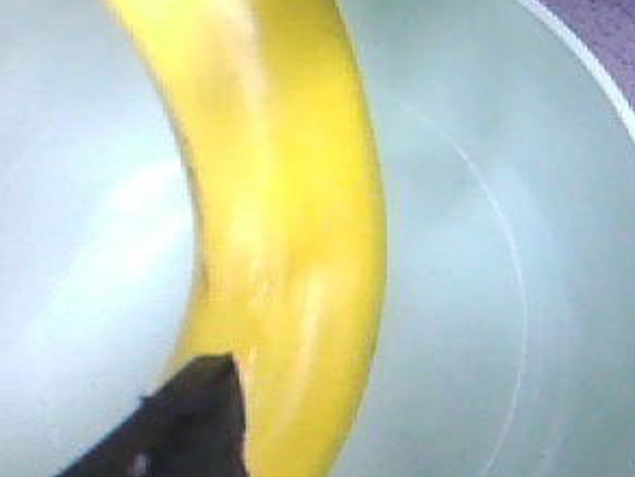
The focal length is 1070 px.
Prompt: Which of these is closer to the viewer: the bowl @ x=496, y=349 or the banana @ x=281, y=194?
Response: The banana is closest.

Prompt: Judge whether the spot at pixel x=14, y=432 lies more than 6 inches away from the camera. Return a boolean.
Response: True

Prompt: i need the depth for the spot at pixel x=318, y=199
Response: The depth is 0.182 meters.

